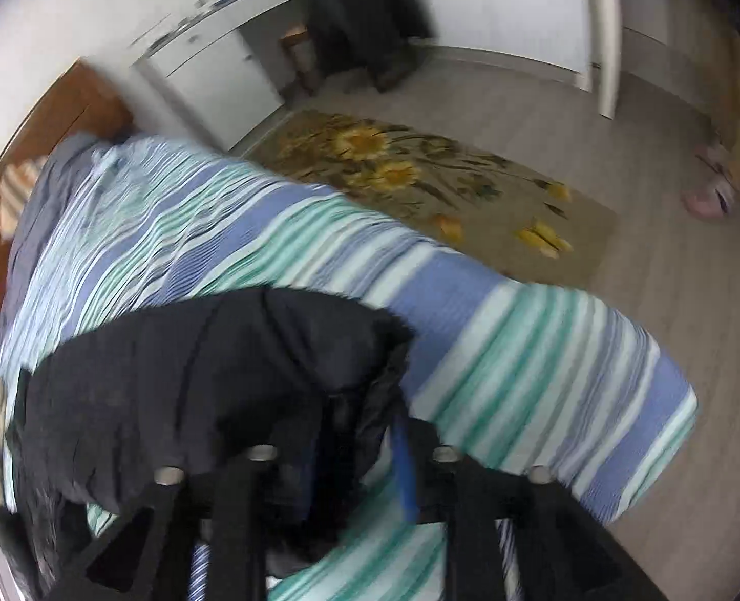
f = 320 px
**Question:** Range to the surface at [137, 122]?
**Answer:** The surface at [137, 122] lies at roughly 121.6 cm from the camera.

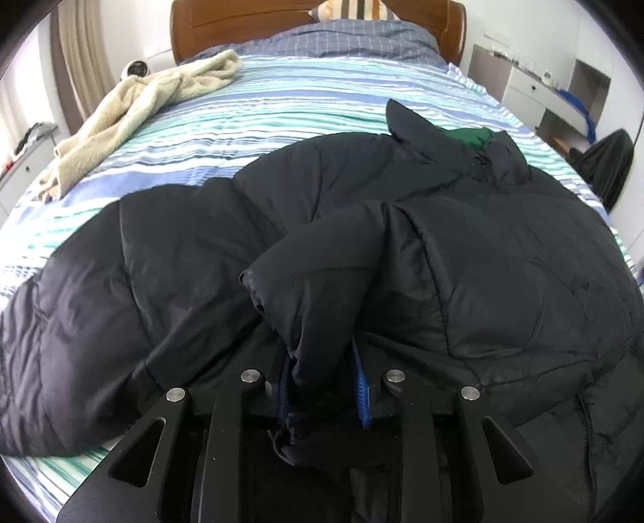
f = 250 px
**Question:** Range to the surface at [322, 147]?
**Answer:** The surface at [322, 147] lies at roughly 21.2 cm from the camera.

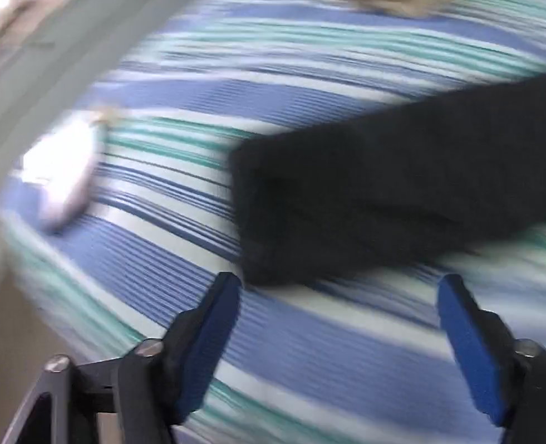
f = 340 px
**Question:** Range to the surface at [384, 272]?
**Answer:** The surface at [384, 272] lies at roughly 21.7 cm from the camera.

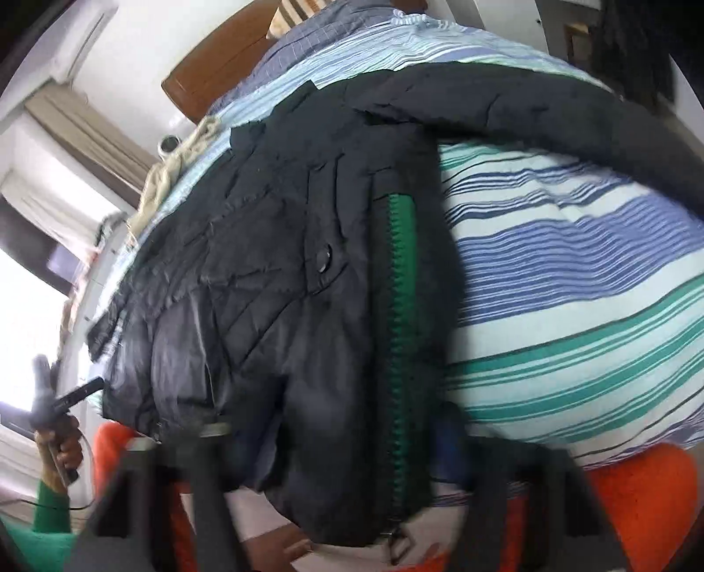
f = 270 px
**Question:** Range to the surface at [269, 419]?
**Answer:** The surface at [269, 419] lies at roughly 8.9 cm from the camera.

